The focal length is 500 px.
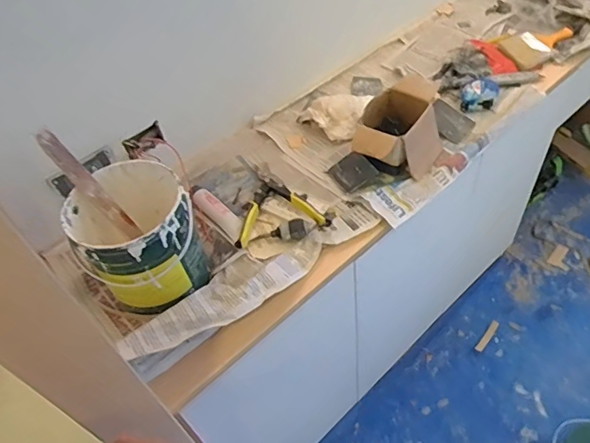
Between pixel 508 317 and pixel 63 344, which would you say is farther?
pixel 508 317

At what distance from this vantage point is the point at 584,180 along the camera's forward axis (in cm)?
210.0

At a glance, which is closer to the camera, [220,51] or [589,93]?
[220,51]

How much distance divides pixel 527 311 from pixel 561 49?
0.936 meters

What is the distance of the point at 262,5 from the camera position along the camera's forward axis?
1188 millimetres

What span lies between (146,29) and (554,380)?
1575 millimetres

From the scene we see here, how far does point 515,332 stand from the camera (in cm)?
169.1

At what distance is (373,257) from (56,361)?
889 millimetres

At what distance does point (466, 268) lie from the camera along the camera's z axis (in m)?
1.570

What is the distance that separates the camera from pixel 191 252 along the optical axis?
0.782 m

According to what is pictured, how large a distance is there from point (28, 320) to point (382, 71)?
3.274 ft

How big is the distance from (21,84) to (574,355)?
173.8 centimetres

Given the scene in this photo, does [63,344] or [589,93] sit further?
[589,93]

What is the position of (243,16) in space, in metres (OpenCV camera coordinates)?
(-0.110, -0.440, 1.076)

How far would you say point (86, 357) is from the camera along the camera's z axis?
2.018 feet

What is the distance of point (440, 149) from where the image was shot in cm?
102.8

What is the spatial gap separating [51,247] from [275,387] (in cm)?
51.9

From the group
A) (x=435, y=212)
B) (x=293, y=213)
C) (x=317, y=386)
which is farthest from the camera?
(x=435, y=212)

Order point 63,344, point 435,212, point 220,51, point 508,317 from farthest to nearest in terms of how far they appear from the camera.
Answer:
1. point 508,317
2. point 435,212
3. point 220,51
4. point 63,344

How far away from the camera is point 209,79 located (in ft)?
3.470

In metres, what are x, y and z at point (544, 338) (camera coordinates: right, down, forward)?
(0.862, 0.403, 1.673)

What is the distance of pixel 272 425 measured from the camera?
3.657 ft

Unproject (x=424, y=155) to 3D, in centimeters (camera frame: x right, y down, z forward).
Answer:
(26.2, -13.3, 98.8)
